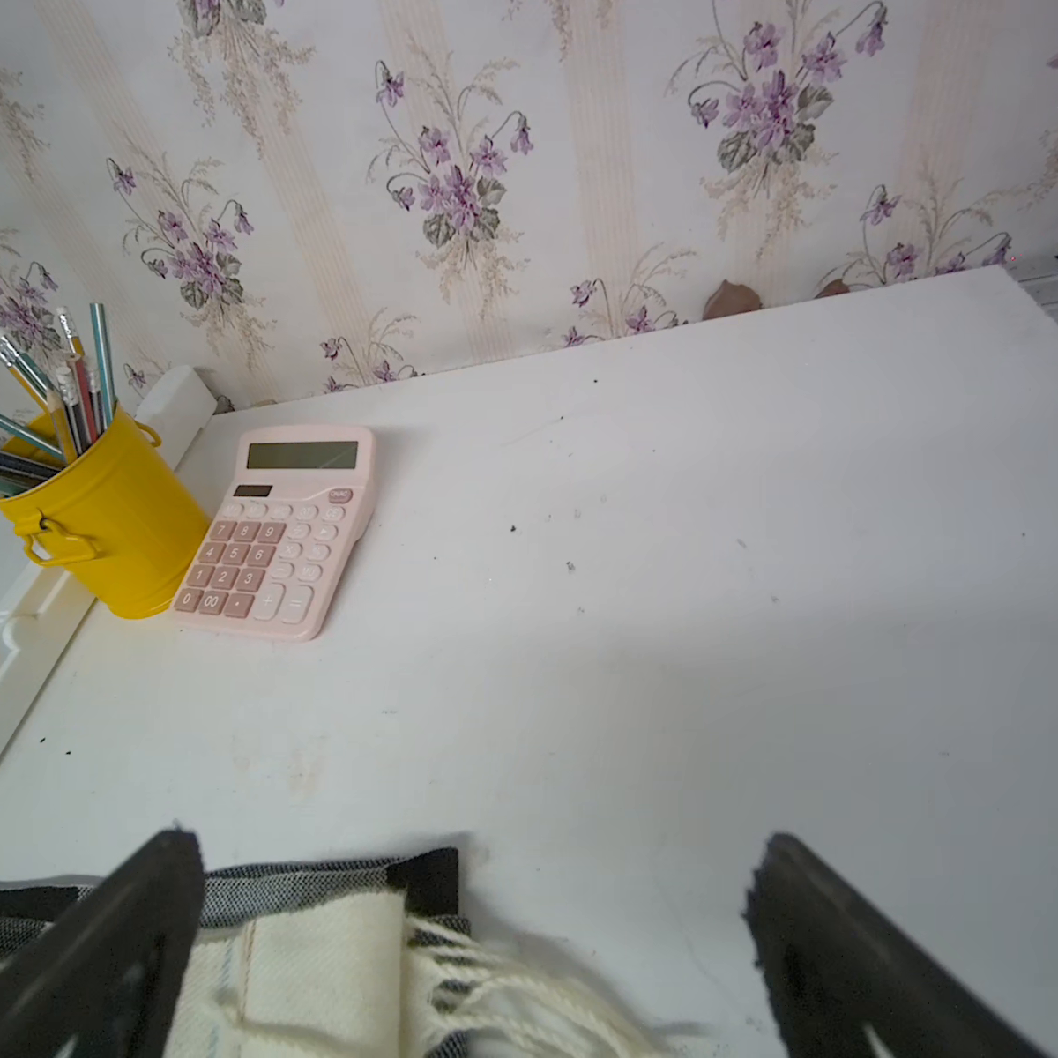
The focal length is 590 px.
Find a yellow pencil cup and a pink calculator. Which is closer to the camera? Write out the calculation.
Yellow pencil cup: at (117, 523), depth ~ 36.7 cm
Pink calculator: at (294, 516), depth ~ 40.4 cm
Depths: 36.7 < 40.4
Answer: yellow pencil cup
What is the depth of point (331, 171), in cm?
46.1
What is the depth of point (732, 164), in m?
0.42
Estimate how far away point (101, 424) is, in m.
0.35
